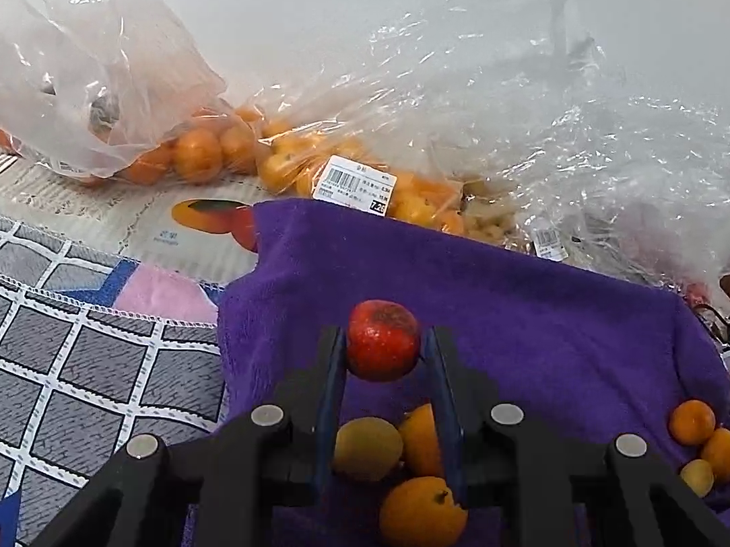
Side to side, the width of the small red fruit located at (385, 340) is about 2.0 cm.
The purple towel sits 27.3 cm from the camera.
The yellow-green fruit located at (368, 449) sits 13.8 cm from the camera.
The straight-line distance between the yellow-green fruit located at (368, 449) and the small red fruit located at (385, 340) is 5.8 cm.
